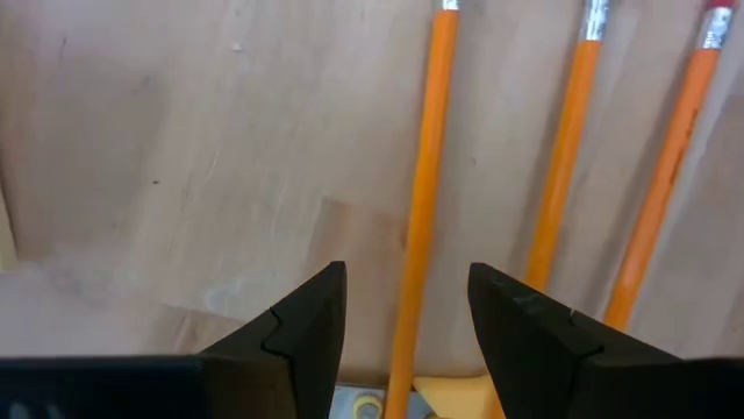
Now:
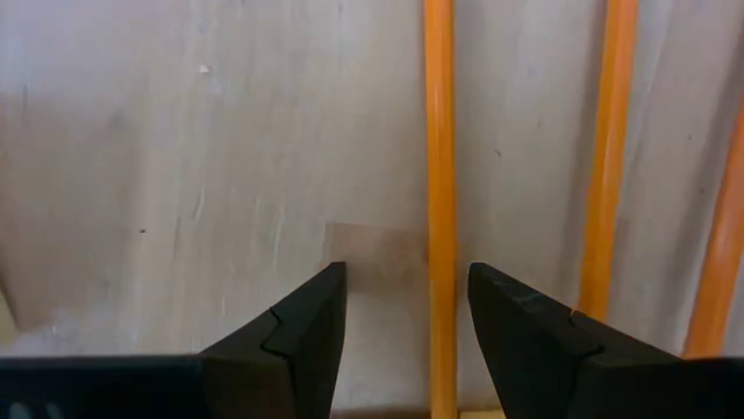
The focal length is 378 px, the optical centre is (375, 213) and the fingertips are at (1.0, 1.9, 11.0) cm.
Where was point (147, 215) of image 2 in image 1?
[161, 169]
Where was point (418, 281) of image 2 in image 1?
[393, 260]
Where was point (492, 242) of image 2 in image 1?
[459, 233]
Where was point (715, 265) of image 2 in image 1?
[627, 273]
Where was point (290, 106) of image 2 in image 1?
[306, 93]
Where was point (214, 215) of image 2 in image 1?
[224, 178]
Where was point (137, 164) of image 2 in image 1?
[160, 122]
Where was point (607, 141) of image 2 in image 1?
[560, 164]
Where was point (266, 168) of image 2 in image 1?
[278, 141]
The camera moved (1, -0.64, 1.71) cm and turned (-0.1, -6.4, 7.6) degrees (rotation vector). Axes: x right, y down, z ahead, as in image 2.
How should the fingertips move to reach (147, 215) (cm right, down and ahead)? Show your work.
Same point in image 1: (161, 169)
Lens distortion: small
With the camera's turn undone = (161, 169) rotated by (0.1, 6.4, -7.6) degrees = (210, 195)
Parallax in x = 210 - 147 = 63 px
Pixels from centre = 210 - 375 = -165 px
Depth = (focal length * move right - pixels from centre * move ahead) / parallax = (378 * 1 - (-165) * 1.71) / 63 = (378 - (-282.15)) / 63 = 660.15 / 63 = 10.5 cm
Right of the camera = (x - centre x) * depth / focal length = (147 - 375) * 10.5 / 378 = -6.3 cm
Down from the camera = (y - centre y) * depth / focal length = (215 - 213) * 10.5 / 378 = 0.1 cm
Offset = (right, down, depth) - fingertips = (-6.3, 0.1, 10.5) - (1.0, 1.9, 11.0) = (-7.3, -1.8, -0.5) cm
Between the fingers? no
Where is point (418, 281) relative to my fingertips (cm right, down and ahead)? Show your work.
Same point in image 1: (393, 260)
Lens distortion: small
With the camera's turn undone = (393, 260) rotated by (0.1, 6.4, -7.6) degrees = (442, 254)
Parallax in y = 254 - 281 = -27 px
Pixels from centre = 254 - 213 = 41 px
Depth = (focal length * move down - pixels from centre * move ahead) / parallax = (378 * (-0.64) - 41 * 1.71) / (-27) = (-241.92 - 70.11) / (-27) = -312.03 / (-27) = 11.6 cm
Right of the camera = (x - centre x) * depth / focal length = (418 - 375) * 11.6 / 378 = 1.3 cm
Down from the camera = (y - centre y) * depth / focal length = (281 - 213) * 11.6 / 378 = 2.1 cm
Offset = (right, down, depth) - fingertips = (1.3, 2.1, 11.6) - (1.0, 1.9, 11.0) = (0.3, 0.2, 0.6) cm
Between the fingers? maybe
